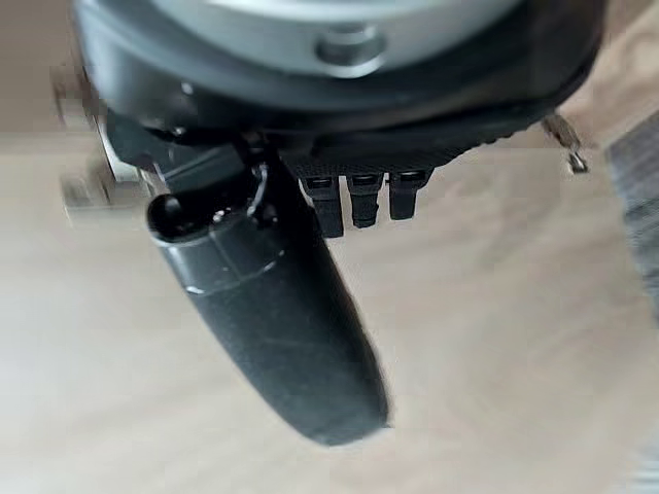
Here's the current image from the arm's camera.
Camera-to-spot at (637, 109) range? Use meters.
0.415

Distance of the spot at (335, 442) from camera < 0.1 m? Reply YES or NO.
YES

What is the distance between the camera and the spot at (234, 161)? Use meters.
0.049

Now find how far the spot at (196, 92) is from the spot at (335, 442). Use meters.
0.073

